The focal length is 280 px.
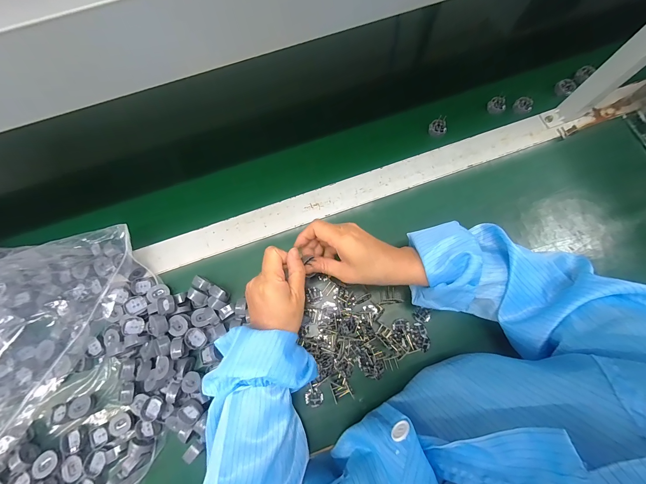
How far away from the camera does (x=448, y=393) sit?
11.57 inches

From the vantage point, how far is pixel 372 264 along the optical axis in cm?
32.0

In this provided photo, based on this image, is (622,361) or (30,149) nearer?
(622,361)

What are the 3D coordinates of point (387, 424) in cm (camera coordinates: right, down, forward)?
(6.5, 18.5, 28.5)

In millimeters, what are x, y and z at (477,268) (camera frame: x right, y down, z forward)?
(164, 28, 300)

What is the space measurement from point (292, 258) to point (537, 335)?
0.926 ft

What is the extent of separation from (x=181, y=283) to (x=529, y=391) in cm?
43.5

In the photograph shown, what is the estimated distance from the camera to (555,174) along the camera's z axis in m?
0.457

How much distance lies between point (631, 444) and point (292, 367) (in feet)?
0.844

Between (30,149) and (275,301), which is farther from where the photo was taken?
(30,149)

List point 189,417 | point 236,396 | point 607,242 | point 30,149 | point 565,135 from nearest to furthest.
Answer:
point 236,396
point 189,417
point 607,242
point 565,135
point 30,149

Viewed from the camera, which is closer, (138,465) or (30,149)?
(138,465)

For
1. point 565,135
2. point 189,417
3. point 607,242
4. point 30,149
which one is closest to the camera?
point 189,417

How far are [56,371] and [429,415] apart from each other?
18.67 inches

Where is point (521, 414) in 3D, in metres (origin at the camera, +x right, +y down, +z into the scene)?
(0.165, 0.143, 0.234)

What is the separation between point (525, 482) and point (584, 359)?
0.354ft

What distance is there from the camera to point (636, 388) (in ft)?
0.607

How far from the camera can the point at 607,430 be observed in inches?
7.40

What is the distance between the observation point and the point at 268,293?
310mm

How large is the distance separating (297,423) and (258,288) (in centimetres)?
18.3

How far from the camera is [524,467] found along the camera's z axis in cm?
19.6

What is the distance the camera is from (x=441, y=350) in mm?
389

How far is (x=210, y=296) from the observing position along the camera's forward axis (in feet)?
1.294
